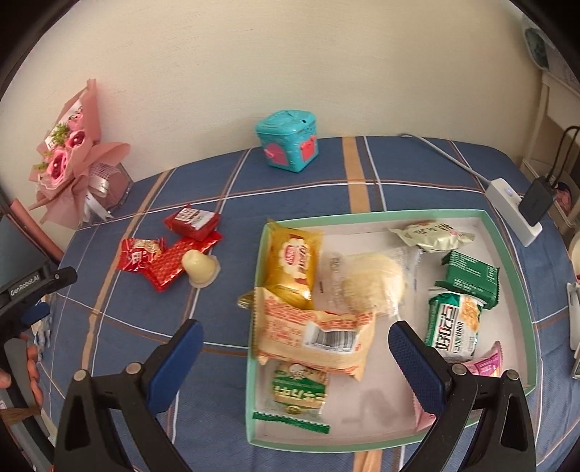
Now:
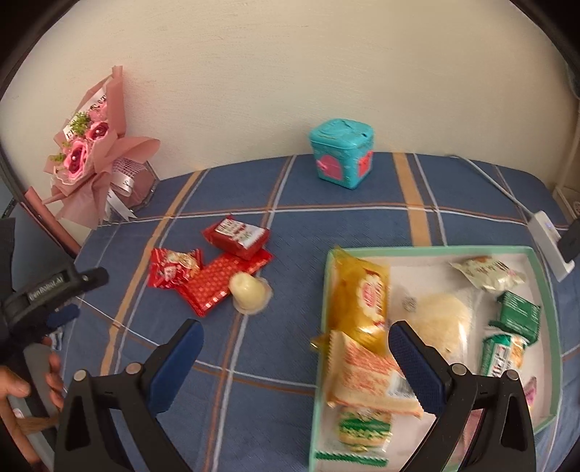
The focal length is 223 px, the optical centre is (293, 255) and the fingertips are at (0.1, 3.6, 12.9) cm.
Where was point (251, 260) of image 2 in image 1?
[204, 241]
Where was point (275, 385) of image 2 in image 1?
[222, 349]
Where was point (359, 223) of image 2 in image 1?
[300, 201]
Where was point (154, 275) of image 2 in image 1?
[123, 260]
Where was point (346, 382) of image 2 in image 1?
[265, 333]
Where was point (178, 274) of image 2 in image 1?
[143, 259]
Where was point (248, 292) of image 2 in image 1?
[197, 266]
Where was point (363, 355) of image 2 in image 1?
[279, 307]
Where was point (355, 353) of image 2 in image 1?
[273, 304]
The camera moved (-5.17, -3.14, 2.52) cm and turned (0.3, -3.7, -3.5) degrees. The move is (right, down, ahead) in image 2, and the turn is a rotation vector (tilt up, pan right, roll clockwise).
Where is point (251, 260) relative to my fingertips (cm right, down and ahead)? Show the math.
Match in image 1: (204, 241)
Lens distortion: too large to triangulate
Depth by eye ≈ 27.7 cm
Right of the camera = (x - centre x) * depth / focal length = (251 - 293) * 27.7 / 223 = -5.2 cm
Down from the camera = (y - centre y) * depth / focal length = (260 - 255) * 27.7 / 223 = 0.6 cm
From the fingertips = (right, down, depth) - fingertips = (-5.2, 0.6, 27.7) - (0.1, 3.6, 12.9) = (-5.3, -3.0, 14.8) cm
Between the fingers? no
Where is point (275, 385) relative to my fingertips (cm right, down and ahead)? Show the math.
Match in image 1: (222, 349)
Lens distortion: too large to triangulate
Depth by eye ≈ 19.4 cm
Right of the camera ≈ -1.8 cm
Down from the camera ≈ 12.8 cm
From the fingertips = (right, down, depth) - fingertips = (-1.8, 12.8, 19.4) - (0.1, 3.6, 12.9) = (-1.9, 9.2, 6.5) cm
Between the fingers? no
